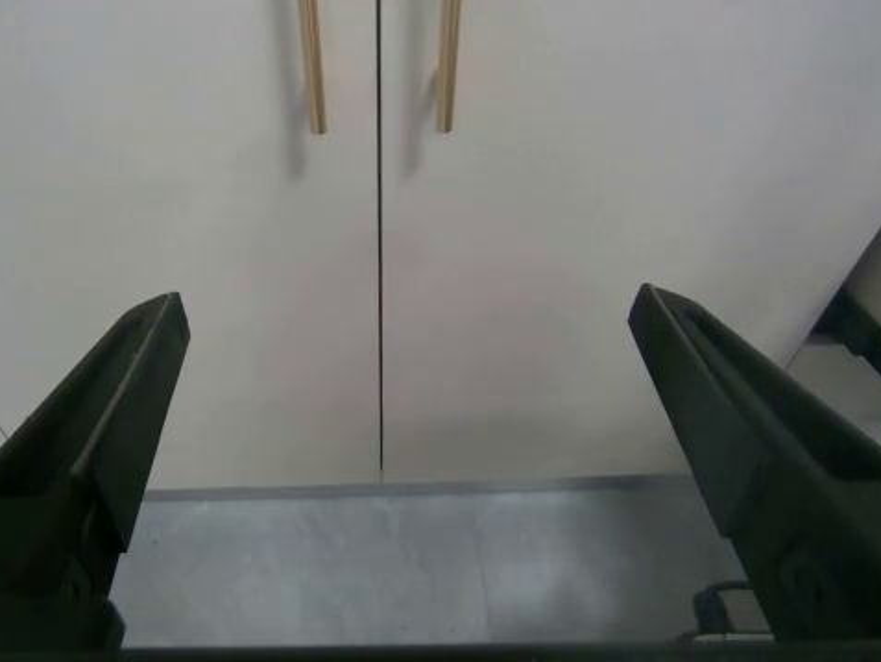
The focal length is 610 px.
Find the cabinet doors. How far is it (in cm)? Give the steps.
Position in the image: (573, 274)
Endpoints: (385, 238), (872, 238)
Apparent size = 872 - 385 = 487 px
True size ≈ 34.7 cm
Depth = focal length * true size / apparent size = 610 * 34.7 / 487 = 43.5 cm
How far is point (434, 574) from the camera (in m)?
0.672
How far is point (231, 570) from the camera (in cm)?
67.5
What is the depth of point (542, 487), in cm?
73.4
